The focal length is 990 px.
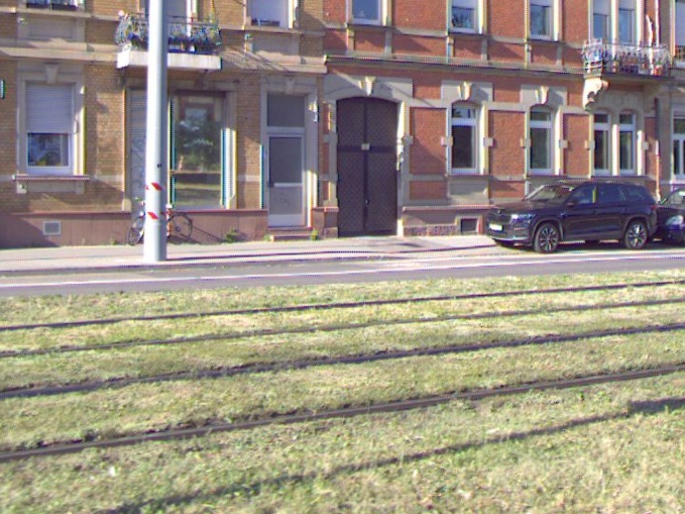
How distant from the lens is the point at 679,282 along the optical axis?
42.1 ft

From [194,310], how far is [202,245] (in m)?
11.4

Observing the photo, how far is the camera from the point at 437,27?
89.5 feet

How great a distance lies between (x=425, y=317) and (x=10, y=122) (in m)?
15.3

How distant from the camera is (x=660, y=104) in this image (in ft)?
104

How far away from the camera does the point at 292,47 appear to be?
987 inches

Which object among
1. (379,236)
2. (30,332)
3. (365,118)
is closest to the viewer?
(30,332)

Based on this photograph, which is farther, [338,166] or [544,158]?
[544,158]

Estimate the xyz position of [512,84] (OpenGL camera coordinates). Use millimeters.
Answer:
(4969, 4839, -28739)

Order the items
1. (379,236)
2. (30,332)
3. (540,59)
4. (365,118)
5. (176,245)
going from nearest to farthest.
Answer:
(30,332) < (176,245) < (379,236) < (365,118) < (540,59)

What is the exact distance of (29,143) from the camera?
22.7 meters

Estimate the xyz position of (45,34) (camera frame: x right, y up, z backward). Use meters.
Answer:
(-6.71, 4.82, -22.00)

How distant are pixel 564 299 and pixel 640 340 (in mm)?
2799

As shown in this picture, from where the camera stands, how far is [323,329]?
8651mm

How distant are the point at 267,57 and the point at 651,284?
46.5 ft

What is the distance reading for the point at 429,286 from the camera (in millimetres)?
12345

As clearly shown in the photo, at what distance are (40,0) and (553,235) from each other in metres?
13.6

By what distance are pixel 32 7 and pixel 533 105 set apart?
1555 cm

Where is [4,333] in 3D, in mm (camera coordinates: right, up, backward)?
(-2939, -629, -8677)

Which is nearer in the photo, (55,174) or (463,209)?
(55,174)

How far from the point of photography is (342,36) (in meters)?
25.8

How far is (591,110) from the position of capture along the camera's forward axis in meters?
33.4

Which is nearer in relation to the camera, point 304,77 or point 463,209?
point 304,77
